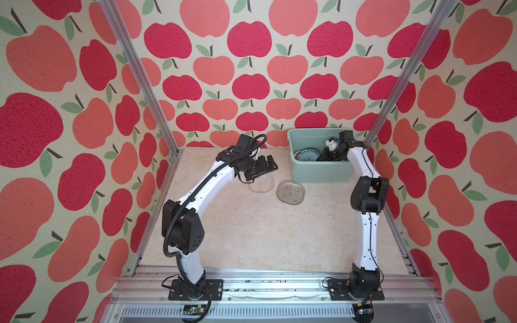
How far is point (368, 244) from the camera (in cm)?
66.7
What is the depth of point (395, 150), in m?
0.981
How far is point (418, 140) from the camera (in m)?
0.836
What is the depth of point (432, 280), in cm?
77.4
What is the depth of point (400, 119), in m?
0.952
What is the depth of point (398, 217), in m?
0.955
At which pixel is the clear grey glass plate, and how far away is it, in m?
(289, 192), 1.047 m
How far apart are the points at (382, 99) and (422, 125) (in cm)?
26.2
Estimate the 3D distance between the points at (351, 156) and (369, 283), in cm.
45.3
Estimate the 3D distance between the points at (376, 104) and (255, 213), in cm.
84.3
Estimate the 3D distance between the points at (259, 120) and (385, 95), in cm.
65.5
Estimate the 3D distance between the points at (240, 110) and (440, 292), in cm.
115.3
